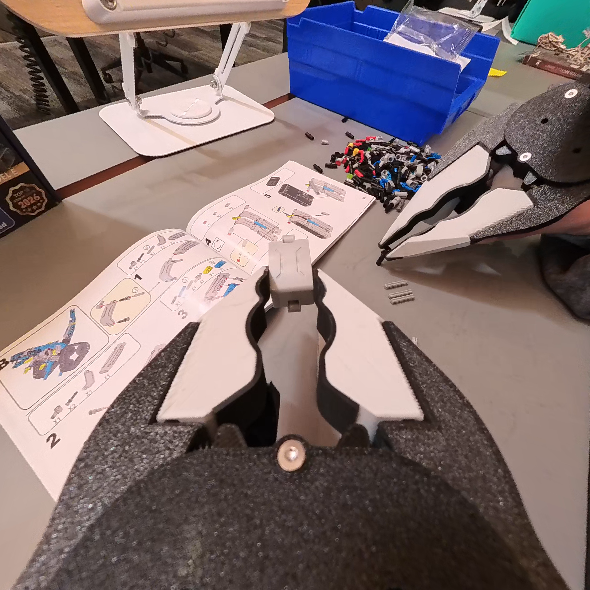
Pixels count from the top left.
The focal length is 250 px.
Q: Quick sanity check: the rods at (400,294) more than 10 cm out from the camera?
A: Yes
Q: How far from the blue bin at (376,64) is the rods at (400,294) in centimeters?
A: Around 34.7 cm
Q: Check which of the blue bin at (376,64) and the dark box at (19,191) is farther from the camera.
A: The blue bin
Q: how far away is pixel (504,90) from the camera in this shot
[centimeters]
A: Around 57.7 cm
Q: is pixel (194,376) more distant from the lens than pixel (550,345)
A: No
Q: Quick one: depth of the open instruction booklet at (166,287) in centimeters?
A: Around 19.3 cm
Q: Which lies at the greater depth: the white stand at (188,118) or pixel (112,300)?
A: The white stand at (188,118)
